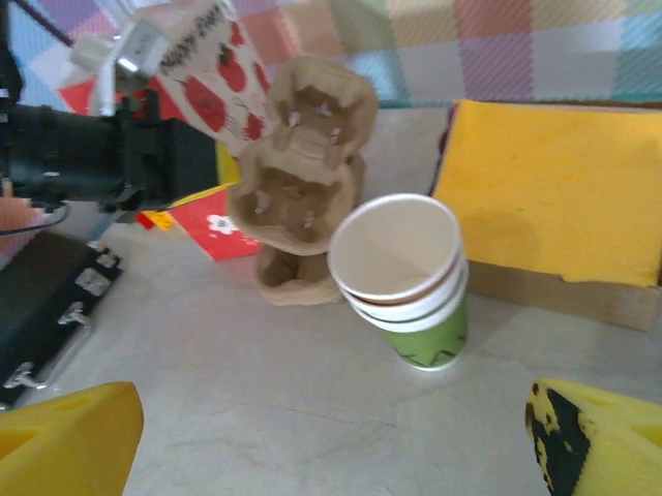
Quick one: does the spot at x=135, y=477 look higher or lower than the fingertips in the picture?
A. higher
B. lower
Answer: B
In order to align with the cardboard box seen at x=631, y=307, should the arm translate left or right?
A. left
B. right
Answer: B
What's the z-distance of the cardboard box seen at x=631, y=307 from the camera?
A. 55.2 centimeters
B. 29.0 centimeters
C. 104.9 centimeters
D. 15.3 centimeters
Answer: B
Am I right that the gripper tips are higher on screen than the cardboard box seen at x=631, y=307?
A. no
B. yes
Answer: A
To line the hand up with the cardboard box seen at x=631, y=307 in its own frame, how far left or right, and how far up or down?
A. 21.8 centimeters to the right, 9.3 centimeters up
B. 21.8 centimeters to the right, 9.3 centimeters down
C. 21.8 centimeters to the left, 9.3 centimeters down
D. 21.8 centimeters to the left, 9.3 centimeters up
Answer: B
